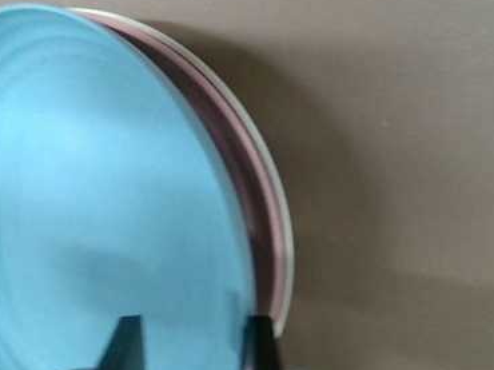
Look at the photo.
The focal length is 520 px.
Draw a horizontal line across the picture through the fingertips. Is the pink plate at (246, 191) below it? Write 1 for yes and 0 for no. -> 0
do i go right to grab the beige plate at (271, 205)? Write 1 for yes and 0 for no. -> 1
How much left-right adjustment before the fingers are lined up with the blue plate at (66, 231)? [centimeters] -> left 6 cm
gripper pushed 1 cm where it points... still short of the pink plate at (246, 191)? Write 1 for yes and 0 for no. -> 1
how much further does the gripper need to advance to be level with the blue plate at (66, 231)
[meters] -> roughly 0.06 m
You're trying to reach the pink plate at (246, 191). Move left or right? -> right
